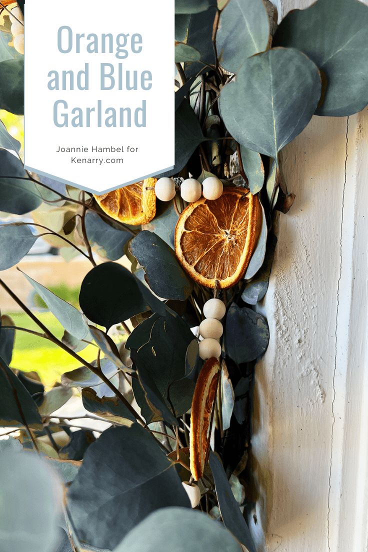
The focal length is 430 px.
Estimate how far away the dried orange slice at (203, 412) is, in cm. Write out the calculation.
Endpoints: (210, 358), (192, 478)
Physical span ≈ 8.3 cm
Apparent span = √((210 − 192)² + (478 − 358)²) = 121 px
Distance from the camera = focal length × physical span / apparent span = 430 × 8.3 / 121 = 29.5 cm
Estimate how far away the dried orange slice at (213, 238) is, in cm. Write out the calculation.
Endpoints: (225, 188), (224, 288)
Physical span ≈ 7.6 cm
Apparent span = √((225 − 224)² + (288 − 188)²) = 100 px
Distance from the camera = focal length × physical span / apparent span = 430 × 7.6 / 100 = 32.7 cm
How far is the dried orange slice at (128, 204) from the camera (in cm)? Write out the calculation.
Endpoints: (94, 197), (156, 197)
Physical span ≈ 4.8 cm
Apparent span = 156 − 94 = 62 px
Distance from the camera = focal length × physical span / apparent span = 430 × 4.8 / 62 = 33.3 cm
